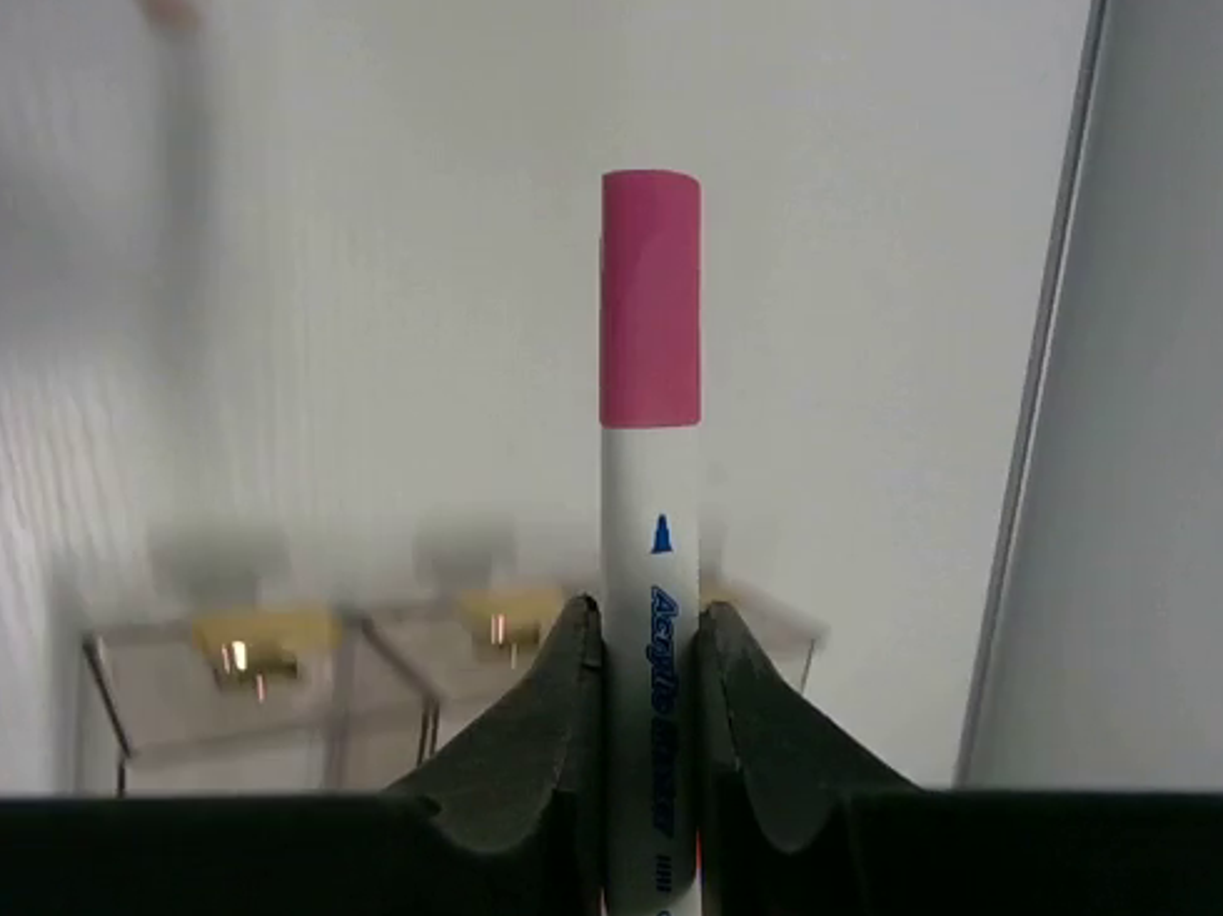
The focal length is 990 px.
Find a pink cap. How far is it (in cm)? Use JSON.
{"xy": [647, 205], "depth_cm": 11.2}
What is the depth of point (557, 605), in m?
0.371
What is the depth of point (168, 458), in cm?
27.0
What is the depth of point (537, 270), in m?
0.324
